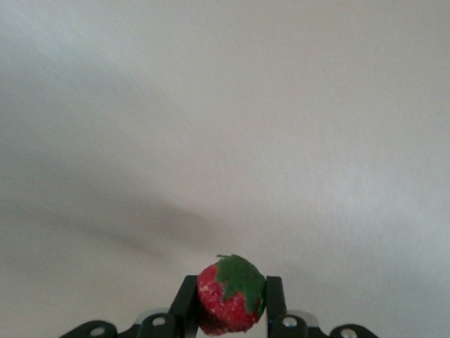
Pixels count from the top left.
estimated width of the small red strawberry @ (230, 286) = 1.1 inches
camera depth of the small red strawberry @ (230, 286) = 5.4 inches
